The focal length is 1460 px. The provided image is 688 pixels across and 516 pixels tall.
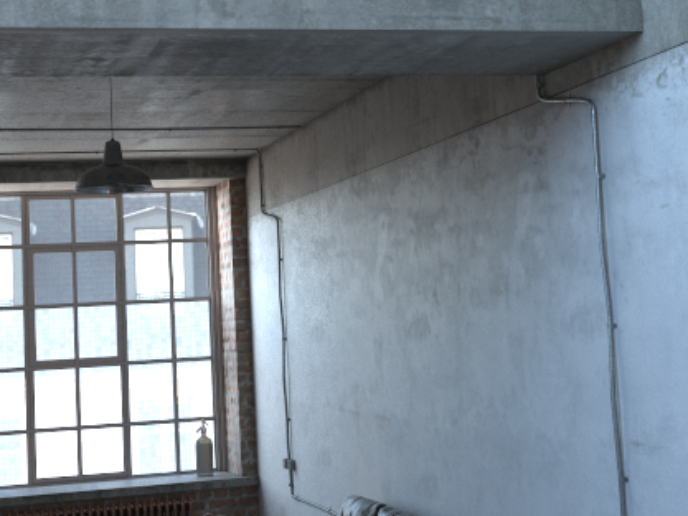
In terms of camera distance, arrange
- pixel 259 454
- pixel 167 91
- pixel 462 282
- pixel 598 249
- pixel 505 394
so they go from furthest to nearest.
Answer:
pixel 259 454 > pixel 167 91 > pixel 462 282 > pixel 505 394 > pixel 598 249

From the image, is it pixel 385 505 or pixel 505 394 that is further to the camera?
pixel 385 505

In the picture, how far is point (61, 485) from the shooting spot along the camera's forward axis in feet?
47.2

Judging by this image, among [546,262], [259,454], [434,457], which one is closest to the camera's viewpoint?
[546,262]

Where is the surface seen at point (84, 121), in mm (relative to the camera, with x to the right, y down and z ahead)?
(-2017, -1068, 11367)

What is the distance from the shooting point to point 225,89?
1023cm

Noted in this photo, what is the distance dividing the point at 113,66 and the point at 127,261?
27.5 ft

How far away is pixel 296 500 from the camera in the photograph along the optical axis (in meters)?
12.8

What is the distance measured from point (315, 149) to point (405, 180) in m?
2.26

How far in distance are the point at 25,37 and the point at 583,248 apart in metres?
2.87

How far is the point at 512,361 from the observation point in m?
8.04

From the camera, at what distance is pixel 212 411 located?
1500cm

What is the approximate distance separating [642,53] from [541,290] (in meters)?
1.63

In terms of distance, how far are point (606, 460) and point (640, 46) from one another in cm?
197

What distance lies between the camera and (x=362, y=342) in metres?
10.8

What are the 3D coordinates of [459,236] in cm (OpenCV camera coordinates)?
(69, -13, 874)

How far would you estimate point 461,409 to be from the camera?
8.84 m

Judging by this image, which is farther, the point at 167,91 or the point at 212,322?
the point at 212,322

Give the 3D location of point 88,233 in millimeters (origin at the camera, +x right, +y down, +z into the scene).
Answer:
(-2567, -255, 14753)

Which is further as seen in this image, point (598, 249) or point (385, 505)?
point (385, 505)

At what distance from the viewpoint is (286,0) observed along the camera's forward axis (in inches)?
235

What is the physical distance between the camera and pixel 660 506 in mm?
6493

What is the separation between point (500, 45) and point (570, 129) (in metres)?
0.81
